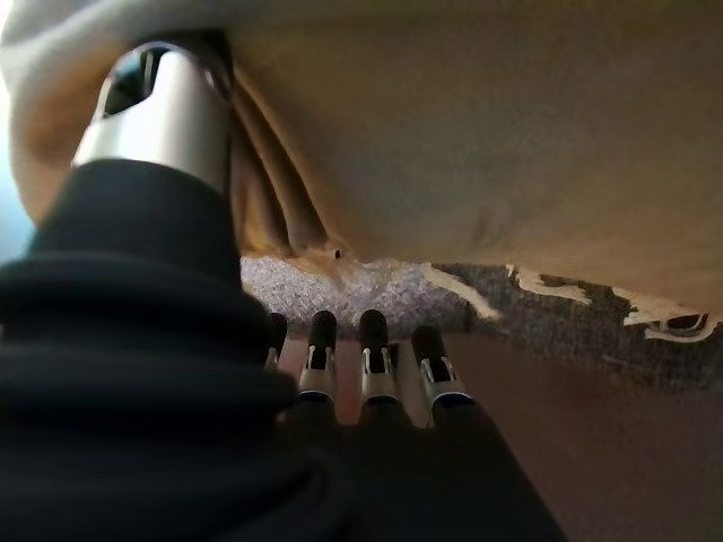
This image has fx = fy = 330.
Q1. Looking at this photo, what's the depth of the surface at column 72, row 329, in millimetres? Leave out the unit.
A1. 49

